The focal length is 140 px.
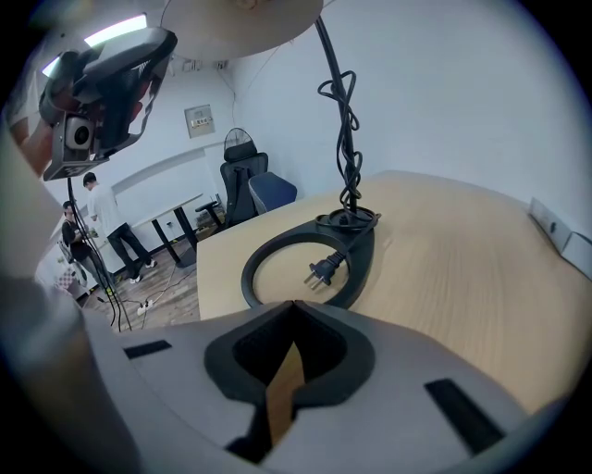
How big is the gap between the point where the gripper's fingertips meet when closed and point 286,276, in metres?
0.058

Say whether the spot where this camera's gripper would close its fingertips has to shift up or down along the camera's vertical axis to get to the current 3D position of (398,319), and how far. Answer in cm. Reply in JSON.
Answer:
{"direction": "down", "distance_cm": 2.5}

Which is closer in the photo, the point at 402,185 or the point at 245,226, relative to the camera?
the point at 245,226

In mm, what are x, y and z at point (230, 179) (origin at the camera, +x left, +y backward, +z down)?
(601, -1149, -485)

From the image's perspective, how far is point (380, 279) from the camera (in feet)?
0.450

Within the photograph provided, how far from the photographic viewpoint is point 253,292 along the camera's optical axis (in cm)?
14.8

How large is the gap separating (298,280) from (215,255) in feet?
0.542

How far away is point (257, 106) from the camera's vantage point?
1.454 metres

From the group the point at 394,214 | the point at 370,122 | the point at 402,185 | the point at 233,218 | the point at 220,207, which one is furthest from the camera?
the point at 220,207

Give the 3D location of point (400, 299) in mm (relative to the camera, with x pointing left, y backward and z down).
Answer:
(-102, -111, 66)

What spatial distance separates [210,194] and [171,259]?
4.337 ft

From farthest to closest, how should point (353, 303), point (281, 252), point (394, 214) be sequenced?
point (394, 214), point (281, 252), point (353, 303)

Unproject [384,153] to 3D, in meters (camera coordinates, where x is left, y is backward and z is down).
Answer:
(-0.536, -0.705, -0.487)

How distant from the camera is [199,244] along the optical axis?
27.9 centimetres

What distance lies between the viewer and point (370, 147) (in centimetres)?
75.6

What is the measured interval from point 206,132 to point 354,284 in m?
2.987

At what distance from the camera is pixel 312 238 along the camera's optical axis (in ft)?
0.693

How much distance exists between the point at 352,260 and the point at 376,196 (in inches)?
11.48

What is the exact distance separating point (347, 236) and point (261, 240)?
0.150 m

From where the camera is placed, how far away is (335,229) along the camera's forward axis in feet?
0.658

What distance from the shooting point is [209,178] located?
2.236 m

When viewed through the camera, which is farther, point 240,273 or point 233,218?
point 233,218

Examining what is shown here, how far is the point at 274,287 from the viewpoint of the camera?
15.2 centimetres

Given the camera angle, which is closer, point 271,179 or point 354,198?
point 354,198

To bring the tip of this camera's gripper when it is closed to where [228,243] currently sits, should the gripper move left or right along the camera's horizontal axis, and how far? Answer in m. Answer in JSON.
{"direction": "left", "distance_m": 0.128}

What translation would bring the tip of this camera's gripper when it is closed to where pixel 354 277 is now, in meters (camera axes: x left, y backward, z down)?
(-0.064, -0.022, -0.009)

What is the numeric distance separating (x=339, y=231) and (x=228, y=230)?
0.822ft
